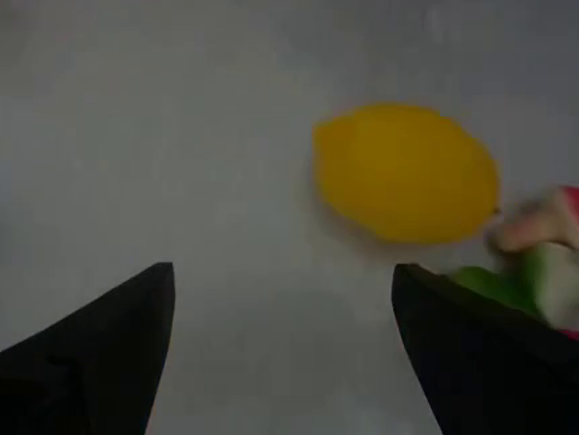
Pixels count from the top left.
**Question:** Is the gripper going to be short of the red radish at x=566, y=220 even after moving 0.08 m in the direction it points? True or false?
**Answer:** False

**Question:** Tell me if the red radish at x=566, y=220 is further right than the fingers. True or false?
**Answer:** True

